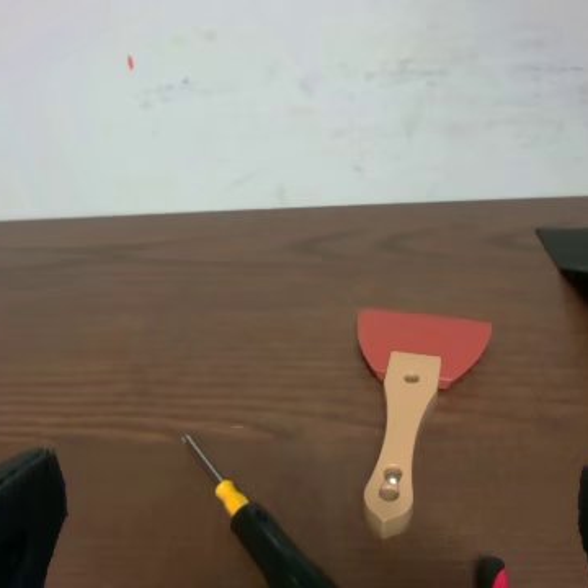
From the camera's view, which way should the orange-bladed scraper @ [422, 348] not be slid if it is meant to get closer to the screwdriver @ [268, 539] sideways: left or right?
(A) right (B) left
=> (A) right
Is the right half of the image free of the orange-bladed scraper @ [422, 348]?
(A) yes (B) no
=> (B) no
